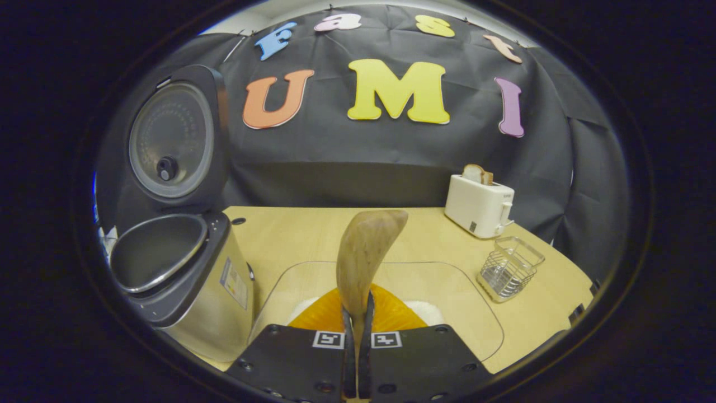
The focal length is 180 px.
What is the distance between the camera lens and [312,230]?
50.4 cm

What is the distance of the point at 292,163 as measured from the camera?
656 millimetres

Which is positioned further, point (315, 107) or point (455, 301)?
point (315, 107)

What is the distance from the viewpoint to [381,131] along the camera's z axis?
56.5cm

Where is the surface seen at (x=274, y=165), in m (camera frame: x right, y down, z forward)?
(-0.318, -0.243, 0.668)

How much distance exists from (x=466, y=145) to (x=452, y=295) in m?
0.569

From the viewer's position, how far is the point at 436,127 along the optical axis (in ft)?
1.705

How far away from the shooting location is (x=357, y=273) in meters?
0.096

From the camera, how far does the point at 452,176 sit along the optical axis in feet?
1.815

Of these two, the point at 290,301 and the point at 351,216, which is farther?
the point at 351,216

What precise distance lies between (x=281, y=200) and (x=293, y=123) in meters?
0.365

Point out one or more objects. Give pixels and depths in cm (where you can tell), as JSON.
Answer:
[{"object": "clear rice container", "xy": [427, 312]}, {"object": "wooden spoon", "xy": [369, 248], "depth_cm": 9.5}, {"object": "white toaster", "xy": [480, 204], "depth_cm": 42.2}, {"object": "wire chopstick holder", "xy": [510, 267]}, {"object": "cooker", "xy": [184, 280]}, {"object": "wooden table", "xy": [291, 235], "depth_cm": 47.3}]

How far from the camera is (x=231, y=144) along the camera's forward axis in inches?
25.47

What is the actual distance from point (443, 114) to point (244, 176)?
2.804 feet

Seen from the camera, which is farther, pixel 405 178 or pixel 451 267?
pixel 405 178

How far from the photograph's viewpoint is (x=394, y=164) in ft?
1.982

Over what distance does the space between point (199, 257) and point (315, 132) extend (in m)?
0.607

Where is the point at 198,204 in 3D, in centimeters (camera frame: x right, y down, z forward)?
(-23.5, -2.5, 20.4)
